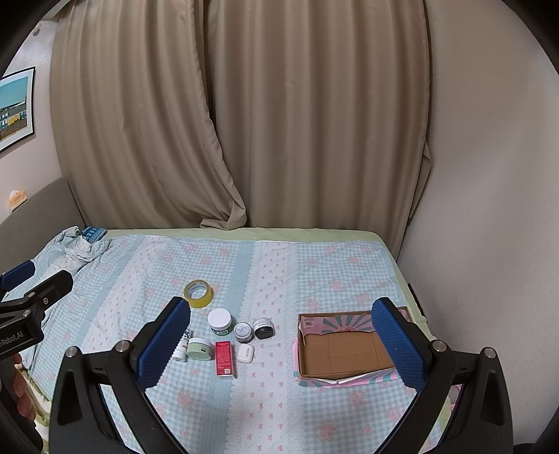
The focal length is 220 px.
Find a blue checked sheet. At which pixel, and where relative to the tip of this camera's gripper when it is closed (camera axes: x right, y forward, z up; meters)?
(331, 268), offset (0.191, 0.661, -0.077)

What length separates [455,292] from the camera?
0.576m

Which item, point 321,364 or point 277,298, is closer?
point 321,364

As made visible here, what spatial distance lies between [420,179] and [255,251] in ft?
2.627

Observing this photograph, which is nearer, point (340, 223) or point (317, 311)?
point (317, 311)

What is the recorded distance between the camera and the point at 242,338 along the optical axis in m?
0.547

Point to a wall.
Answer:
(488, 174)

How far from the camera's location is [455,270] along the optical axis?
591 mm

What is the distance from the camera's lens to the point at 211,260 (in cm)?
84.2

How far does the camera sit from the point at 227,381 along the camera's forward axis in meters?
0.460

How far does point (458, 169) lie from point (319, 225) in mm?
732

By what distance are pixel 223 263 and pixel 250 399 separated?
52.7cm

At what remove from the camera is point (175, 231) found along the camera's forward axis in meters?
1.026

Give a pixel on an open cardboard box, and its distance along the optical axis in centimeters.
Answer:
[344,349], 52.0 centimeters

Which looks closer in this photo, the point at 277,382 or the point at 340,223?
the point at 277,382

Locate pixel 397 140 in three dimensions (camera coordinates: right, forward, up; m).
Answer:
(0.512, 0.767, 0.431)

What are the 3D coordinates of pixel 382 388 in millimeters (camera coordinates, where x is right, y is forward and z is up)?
(265, 411, -389)

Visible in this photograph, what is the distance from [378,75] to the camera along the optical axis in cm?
62.4

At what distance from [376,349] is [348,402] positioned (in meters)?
0.179

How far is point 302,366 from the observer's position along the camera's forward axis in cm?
44.7
